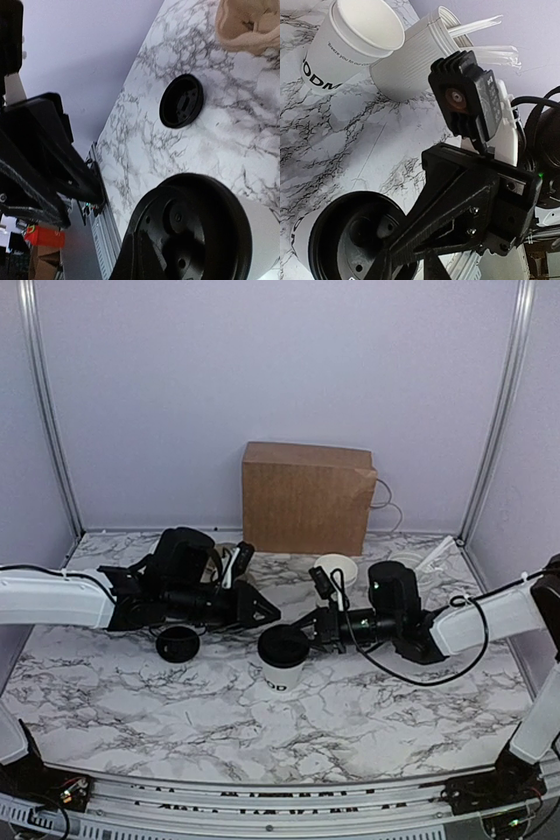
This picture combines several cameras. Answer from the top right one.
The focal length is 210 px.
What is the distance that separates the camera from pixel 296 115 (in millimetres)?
227

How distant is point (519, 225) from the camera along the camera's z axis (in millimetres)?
135

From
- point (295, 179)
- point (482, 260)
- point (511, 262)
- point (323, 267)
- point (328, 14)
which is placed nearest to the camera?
point (323, 267)

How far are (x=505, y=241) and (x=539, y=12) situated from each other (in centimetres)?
60.7

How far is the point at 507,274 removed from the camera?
558 mm

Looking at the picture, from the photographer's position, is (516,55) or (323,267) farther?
(516,55)

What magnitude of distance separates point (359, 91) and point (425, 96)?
178 mm

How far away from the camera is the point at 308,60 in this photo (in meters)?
0.219

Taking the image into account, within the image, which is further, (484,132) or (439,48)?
(439,48)

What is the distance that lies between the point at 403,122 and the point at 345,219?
268 millimetres

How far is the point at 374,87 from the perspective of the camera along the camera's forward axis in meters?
0.345

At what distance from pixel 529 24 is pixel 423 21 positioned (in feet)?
1.328

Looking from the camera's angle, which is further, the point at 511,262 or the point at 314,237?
the point at 511,262

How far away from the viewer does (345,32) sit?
170 millimetres

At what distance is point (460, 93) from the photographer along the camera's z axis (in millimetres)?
117

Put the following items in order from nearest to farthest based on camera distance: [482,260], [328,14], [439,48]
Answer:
1. [328,14]
2. [439,48]
3. [482,260]

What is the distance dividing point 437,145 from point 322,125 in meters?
0.156

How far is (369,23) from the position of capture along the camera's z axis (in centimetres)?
19.1

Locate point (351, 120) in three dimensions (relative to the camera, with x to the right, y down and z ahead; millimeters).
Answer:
(-96, -28, 290)

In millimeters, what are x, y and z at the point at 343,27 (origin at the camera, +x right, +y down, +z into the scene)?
(-68, -103, 167)

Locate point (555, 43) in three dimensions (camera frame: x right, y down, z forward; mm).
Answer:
(382, -270, 473)

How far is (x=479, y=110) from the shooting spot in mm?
116

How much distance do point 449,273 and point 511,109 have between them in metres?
0.355
